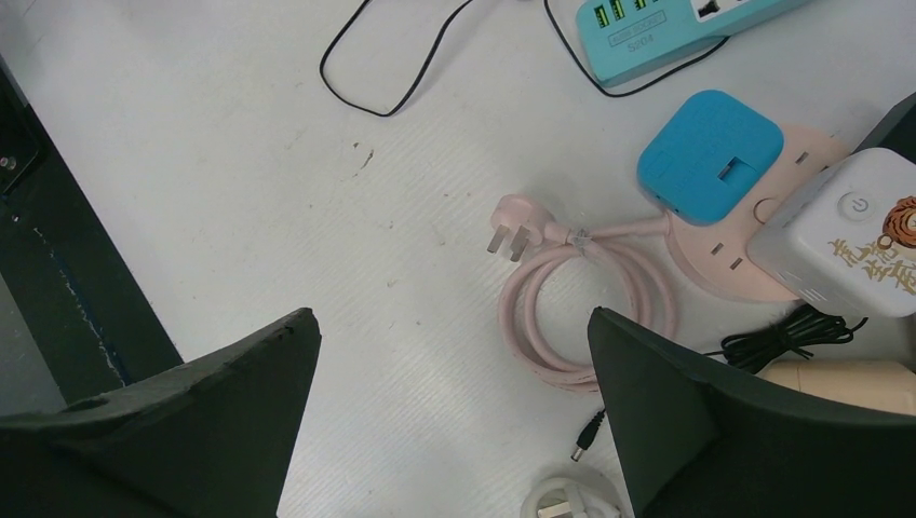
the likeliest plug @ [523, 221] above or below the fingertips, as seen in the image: above
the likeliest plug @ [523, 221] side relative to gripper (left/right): right
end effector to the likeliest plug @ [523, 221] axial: 12.2cm
